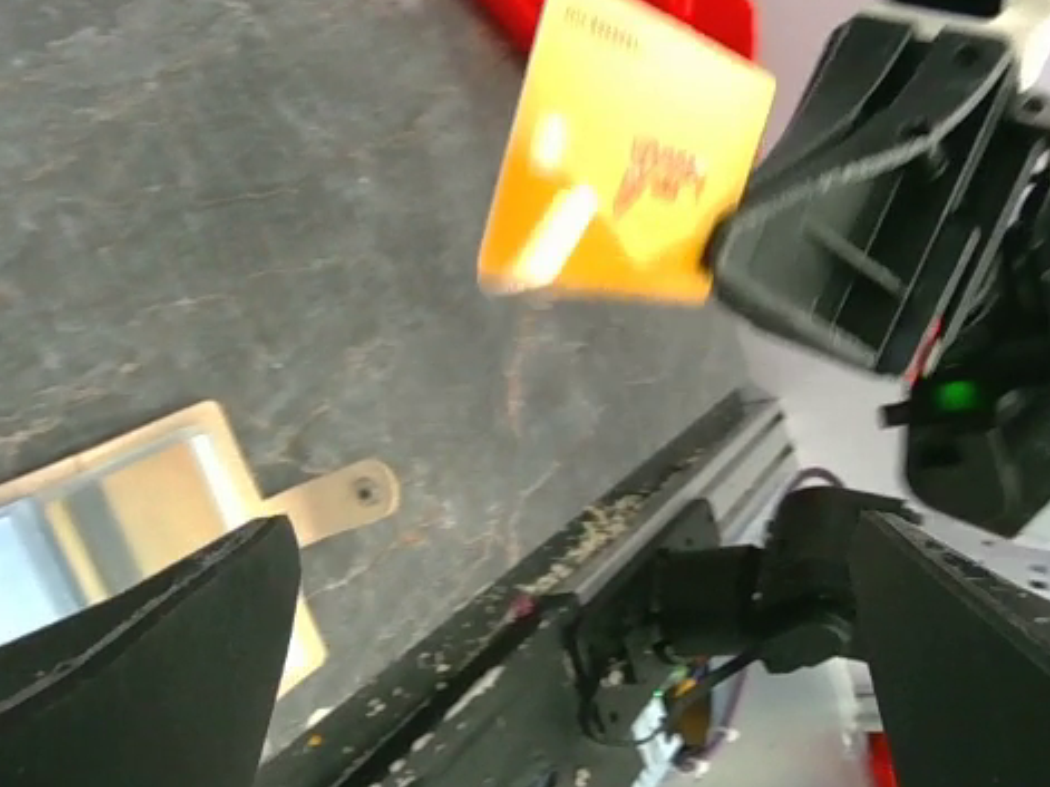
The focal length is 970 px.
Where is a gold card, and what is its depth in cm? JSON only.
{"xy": [638, 125], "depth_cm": 19.0}
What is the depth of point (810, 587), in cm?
48.8
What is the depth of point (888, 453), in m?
0.809
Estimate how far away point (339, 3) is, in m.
0.430
